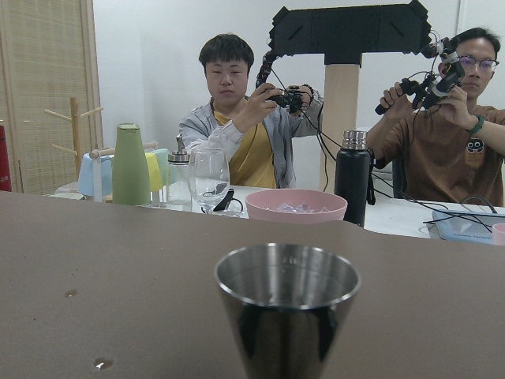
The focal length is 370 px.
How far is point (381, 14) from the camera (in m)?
0.982
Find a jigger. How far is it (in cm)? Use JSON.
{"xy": [288, 294], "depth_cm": 14.2}
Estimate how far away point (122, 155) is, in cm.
67.0
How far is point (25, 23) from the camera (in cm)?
152.9
